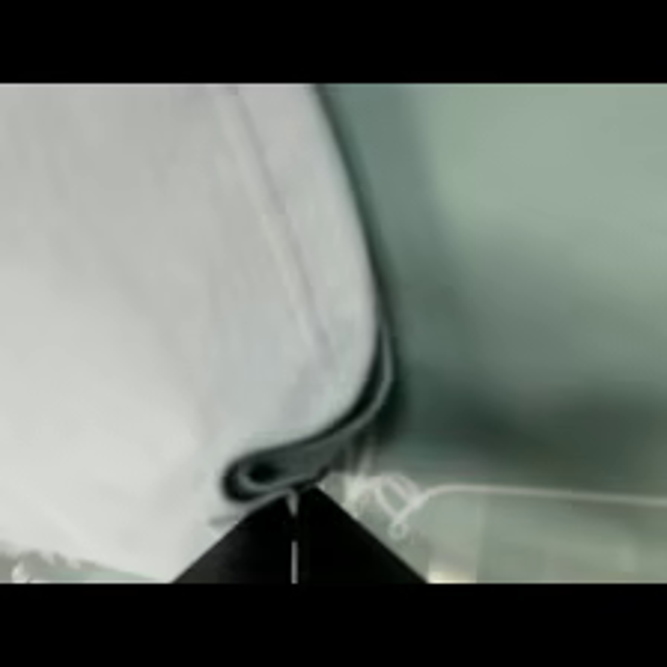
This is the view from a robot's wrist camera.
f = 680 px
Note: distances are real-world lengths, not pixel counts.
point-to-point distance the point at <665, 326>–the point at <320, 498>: 4 in.
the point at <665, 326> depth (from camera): 4 in.
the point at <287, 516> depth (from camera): 7 in.
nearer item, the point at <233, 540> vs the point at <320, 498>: The point at <233, 540>.
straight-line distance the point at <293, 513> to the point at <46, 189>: 4 in.
